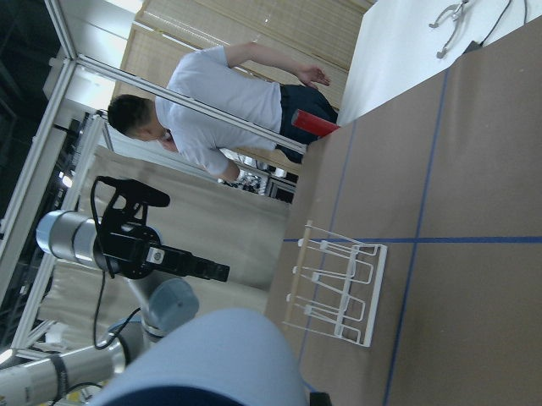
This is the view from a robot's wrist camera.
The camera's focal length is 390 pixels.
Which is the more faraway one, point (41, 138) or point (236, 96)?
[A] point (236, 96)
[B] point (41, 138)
A
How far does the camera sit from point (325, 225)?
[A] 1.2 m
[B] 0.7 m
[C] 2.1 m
A
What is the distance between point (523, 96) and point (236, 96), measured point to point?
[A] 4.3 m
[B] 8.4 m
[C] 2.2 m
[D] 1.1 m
D
